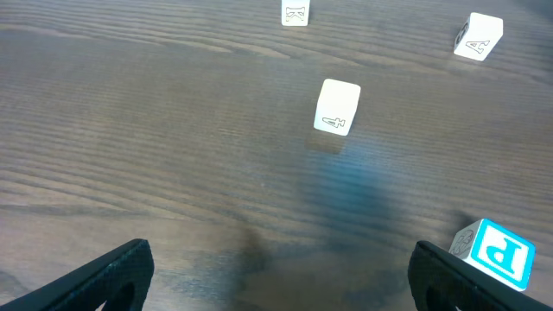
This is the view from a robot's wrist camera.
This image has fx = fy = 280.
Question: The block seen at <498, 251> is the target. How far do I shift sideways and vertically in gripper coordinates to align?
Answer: right: 0.124 meters; down: 0.044 meters

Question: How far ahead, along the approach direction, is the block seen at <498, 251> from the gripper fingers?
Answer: 0.046 meters

